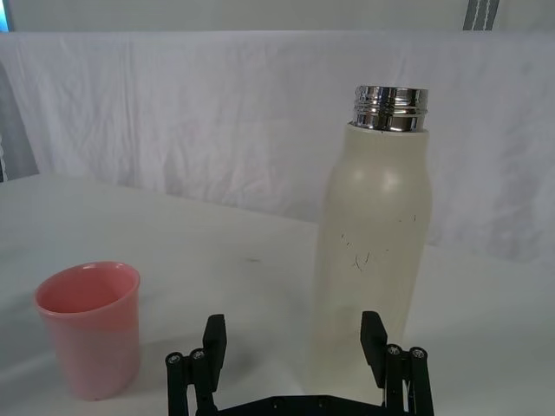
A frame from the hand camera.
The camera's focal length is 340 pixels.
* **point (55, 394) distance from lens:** 0.253 meters
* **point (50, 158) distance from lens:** 0.853 meters
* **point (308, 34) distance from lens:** 0.551 meters
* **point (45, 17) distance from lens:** 0.907 meters
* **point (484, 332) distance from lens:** 0.348 meters
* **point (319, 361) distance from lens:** 0.241 meters
